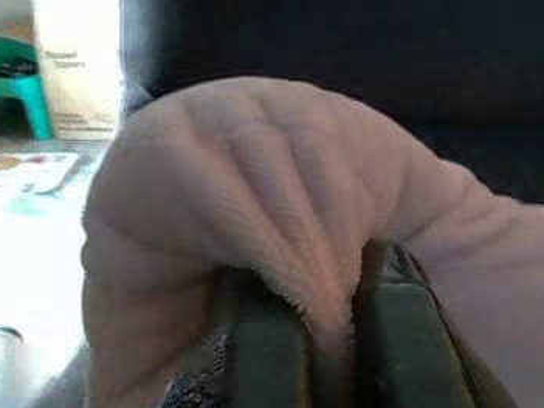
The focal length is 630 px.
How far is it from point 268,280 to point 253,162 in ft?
0.06

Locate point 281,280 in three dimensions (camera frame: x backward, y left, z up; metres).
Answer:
(-0.074, -0.001, -0.009)

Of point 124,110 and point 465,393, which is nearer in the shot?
point 465,393

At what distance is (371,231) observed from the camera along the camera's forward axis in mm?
95

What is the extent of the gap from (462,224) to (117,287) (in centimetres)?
6.2

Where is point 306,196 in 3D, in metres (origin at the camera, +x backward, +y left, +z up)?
(-0.083, -0.004, 0.001)

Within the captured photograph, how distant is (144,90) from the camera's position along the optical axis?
0.55 metres

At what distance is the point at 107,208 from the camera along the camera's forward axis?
9.5cm

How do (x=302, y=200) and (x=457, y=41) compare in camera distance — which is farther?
(x=457, y=41)

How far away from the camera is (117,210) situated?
0.306ft

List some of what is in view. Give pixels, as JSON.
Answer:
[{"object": "green stool", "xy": [13, 87]}]

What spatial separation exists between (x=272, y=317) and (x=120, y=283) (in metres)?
0.04

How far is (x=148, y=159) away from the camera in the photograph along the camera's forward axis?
87mm

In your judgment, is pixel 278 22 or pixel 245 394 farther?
pixel 278 22

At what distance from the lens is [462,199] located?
0.387 ft

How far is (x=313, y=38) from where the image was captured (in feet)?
1.58

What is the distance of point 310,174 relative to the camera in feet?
0.28
